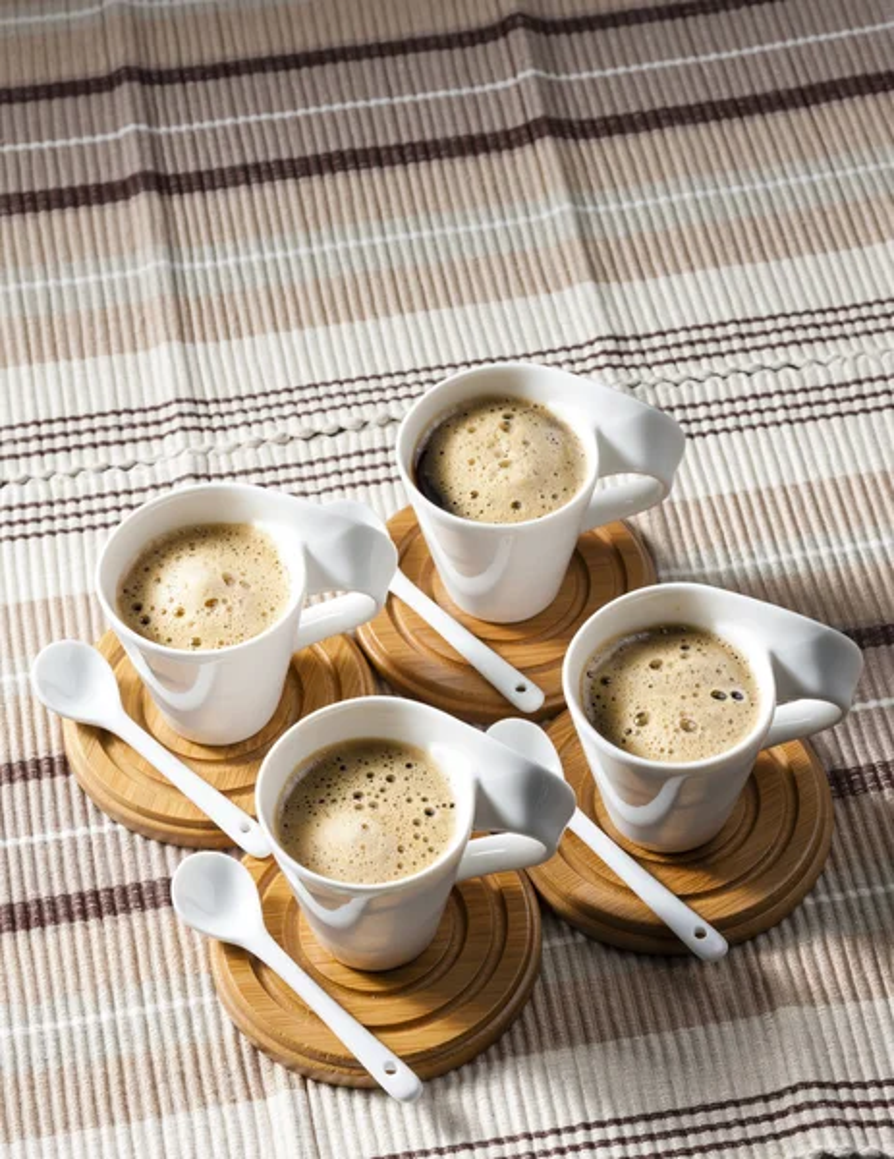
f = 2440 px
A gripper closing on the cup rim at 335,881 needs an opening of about 2.8 inches.
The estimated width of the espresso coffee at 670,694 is 2.4 inches.
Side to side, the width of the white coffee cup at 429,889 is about 3.1 inches.
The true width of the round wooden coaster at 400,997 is 4.3 inches.
